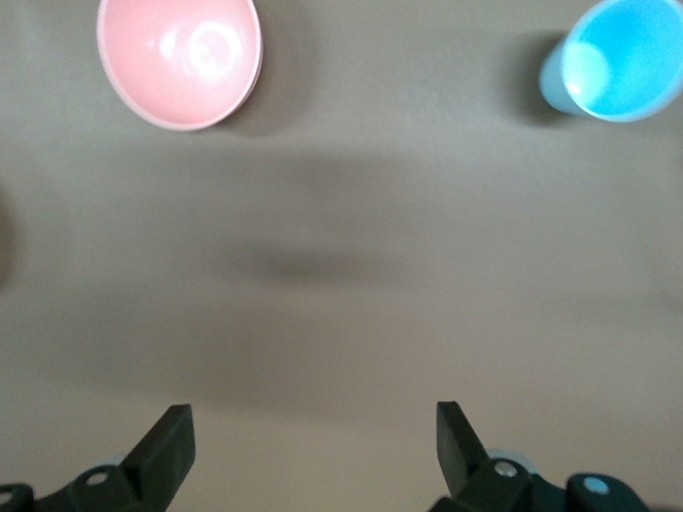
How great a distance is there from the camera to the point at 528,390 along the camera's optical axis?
425 millimetres

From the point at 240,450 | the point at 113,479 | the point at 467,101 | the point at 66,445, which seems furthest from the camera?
the point at 66,445

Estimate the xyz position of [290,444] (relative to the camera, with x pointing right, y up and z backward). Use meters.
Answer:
(-0.062, -0.218, -0.480)

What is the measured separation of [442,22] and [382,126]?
0.098m

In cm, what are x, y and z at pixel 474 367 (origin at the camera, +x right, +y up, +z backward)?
(13.5, -11.4, -42.6)

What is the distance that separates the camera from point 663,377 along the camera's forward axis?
0.404 metres

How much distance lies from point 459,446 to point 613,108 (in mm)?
298

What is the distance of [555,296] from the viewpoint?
397 mm

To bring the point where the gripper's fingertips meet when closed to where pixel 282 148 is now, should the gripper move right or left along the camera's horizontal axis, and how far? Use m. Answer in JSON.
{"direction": "left", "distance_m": 0.048}

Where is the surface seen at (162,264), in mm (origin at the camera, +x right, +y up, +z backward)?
(-195, -7, -442)

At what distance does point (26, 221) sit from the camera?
1.469 ft

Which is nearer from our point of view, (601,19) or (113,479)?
(113,479)

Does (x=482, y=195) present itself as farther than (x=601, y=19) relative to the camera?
Yes

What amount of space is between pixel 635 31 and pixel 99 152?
1.549 ft

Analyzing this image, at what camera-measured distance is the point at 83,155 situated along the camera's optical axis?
42.1 cm

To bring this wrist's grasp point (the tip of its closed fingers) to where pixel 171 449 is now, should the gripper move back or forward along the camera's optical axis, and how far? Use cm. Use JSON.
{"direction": "back", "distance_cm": 3.5}

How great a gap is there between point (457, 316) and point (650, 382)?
0.202 metres

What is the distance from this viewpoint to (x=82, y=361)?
1.600ft

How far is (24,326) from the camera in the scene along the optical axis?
1.589 feet

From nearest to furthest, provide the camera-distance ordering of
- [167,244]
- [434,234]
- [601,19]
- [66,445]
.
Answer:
[601,19], [434,234], [167,244], [66,445]

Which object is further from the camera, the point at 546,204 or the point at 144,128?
the point at 144,128

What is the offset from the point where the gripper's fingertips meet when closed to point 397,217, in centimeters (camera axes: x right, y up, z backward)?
(6.2, 9.9, -23.3)

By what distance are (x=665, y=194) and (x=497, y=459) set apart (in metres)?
0.366

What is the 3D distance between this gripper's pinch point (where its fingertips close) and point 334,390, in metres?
0.303

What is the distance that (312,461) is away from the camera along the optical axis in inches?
18.98

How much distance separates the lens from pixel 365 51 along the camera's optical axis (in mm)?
362

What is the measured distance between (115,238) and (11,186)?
0.409ft
